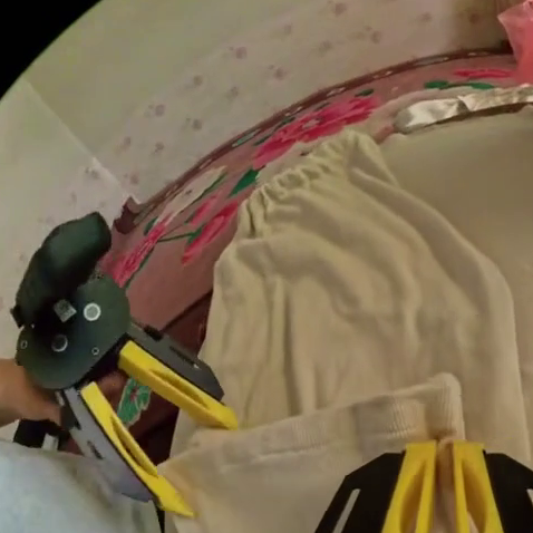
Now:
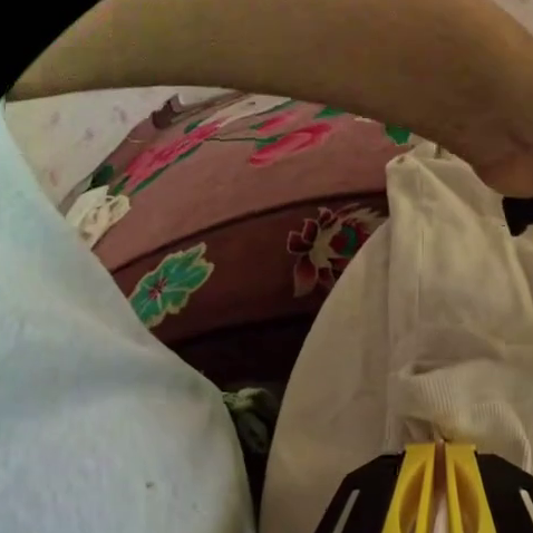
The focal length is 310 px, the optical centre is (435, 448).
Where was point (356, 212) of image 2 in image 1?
hidden
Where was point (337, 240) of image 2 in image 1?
hidden
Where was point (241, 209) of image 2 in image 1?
[176, 308]
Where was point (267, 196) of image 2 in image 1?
[190, 293]
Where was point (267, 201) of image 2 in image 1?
[190, 297]
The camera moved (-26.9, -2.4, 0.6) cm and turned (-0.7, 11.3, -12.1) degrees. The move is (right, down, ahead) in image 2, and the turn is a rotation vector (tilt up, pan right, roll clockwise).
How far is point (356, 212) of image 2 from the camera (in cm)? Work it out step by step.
Same point in image 1: hidden, so can't triangulate
Depth by eye ≈ 39.9 cm
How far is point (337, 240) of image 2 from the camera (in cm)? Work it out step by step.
Same point in image 1: hidden, so can't triangulate
Depth by eye ≈ 38.5 cm
